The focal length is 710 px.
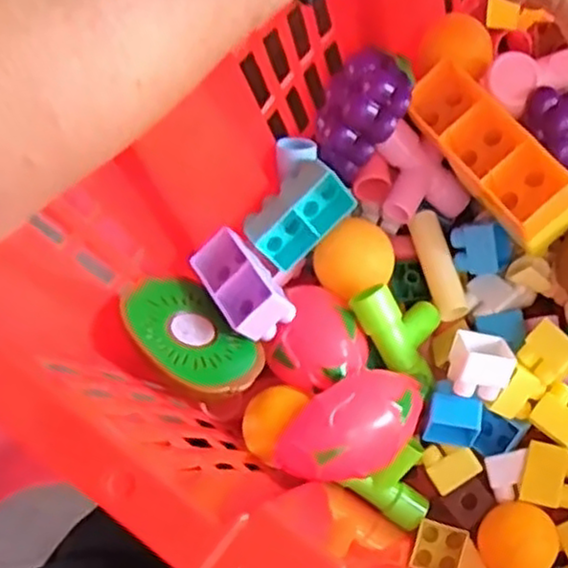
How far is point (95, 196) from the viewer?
11.48 inches

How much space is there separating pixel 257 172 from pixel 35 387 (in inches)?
6.15

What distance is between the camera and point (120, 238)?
1.023 feet

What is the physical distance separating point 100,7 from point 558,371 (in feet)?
0.73

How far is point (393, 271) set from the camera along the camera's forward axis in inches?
13.92

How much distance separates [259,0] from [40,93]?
0.225ft

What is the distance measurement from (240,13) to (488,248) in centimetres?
16.3

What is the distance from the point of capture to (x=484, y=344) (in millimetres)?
311

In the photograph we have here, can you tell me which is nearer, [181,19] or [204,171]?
[181,19]

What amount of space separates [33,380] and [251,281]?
0.12m

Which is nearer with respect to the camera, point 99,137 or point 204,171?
point 99,137

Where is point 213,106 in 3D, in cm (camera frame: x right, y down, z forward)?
(-2.6, -6.9, 31.3)

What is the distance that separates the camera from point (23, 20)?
20.3 centimetres

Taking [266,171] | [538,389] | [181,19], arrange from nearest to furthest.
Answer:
[181,19] < [538,389] < [266,171]

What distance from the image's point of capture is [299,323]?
0.32m

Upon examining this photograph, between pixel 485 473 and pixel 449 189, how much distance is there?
14.2 cm

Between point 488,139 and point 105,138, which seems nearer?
point 105,138

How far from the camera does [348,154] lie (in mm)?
346

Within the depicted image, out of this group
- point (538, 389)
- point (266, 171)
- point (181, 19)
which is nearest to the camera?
point (181, 19)

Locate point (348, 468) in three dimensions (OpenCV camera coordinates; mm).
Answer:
(27, 79, 294)

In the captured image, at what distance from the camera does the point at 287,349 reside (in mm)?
314

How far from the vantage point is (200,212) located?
335 mm

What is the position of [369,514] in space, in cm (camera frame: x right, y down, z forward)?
(4.0, 10.9, 32.1)
